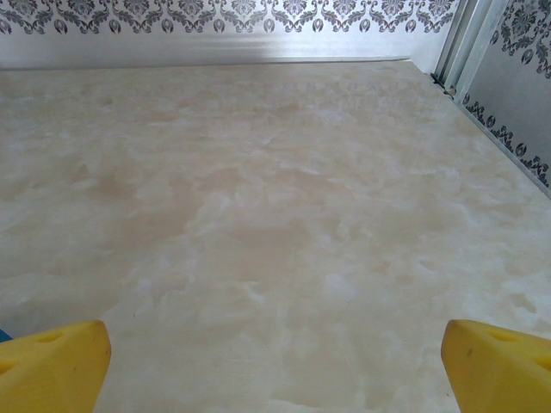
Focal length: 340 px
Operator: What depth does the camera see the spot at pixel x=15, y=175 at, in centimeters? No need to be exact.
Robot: approximately 26 centimeters
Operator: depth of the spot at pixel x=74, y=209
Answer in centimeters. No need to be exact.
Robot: approximately 24 centimeters
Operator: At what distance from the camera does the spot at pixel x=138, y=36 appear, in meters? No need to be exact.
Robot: approximately 0.40 meters
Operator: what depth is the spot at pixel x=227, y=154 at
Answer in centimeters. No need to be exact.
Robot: approximately 29 centimeters
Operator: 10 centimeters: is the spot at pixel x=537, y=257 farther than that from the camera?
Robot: yes
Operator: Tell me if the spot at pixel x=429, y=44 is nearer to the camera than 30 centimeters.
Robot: no
